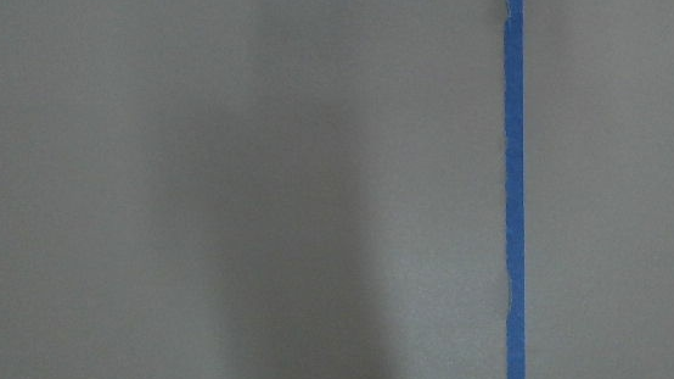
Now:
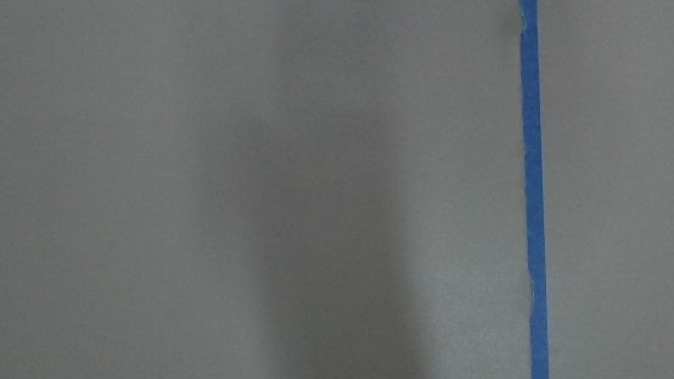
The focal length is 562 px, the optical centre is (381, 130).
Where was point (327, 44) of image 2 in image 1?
[300, 27]
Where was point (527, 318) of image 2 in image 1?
[504, 318]
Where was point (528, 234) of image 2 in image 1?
[507, 232]
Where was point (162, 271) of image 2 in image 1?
[119, 266]
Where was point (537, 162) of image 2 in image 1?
[518, 157]
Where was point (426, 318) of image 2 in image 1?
[399, 318]
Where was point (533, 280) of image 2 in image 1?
[511, 279]
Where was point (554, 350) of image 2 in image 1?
[530, 351]
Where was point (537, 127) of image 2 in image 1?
[519, 120]
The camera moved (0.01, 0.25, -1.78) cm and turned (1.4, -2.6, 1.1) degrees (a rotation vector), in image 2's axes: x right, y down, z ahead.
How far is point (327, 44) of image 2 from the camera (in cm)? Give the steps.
Match in image 1: (300, 27)
Lens distortion: small
Without the rotation = (300, 27) rotated by (-1.4, 2.6, -1.1) degrees = (324, 43)
Shift in x = 324 - 327 = -3 px, too small to triangulate
Depth ~ 32.6 cm
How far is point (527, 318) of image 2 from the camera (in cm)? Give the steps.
Match in image 1: (504, 318)
Lens distortion: small
Without the rotation = (504, 318) rotated by (-1.4, 2.6, -1.1) degrees = (536, 333)
Shift in y = 333 - 318 = 15 px
Pixels from centre = 333 - 130 = 203 px
Depth = (focal length * move down - pixels from centre * move ahead) / shift = (562 * 0.25 - 203 * (-1.78)) / 15 = (140.5 - (-361.34)) / 15 = 501.84 / 15 = 33.5 cm
